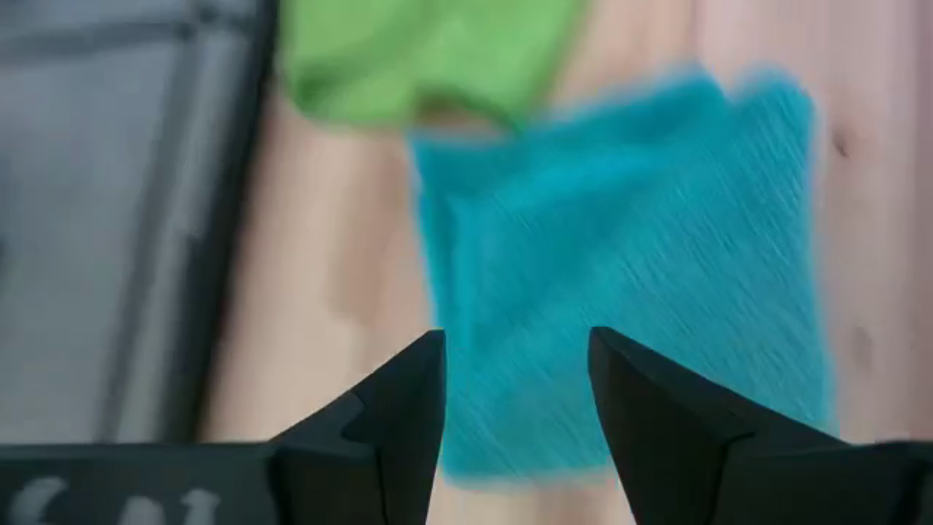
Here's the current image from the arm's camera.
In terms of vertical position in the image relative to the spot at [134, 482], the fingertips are further up.
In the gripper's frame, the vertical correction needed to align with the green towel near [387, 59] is 3.0 inches up.
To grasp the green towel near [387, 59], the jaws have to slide left.
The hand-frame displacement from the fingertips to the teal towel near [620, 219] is 2.1 inches right, 0.2 inches up and 4.0 inches forward.
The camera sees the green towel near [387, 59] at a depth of 10.5 inches.
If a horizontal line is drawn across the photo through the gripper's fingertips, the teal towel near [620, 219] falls above it.
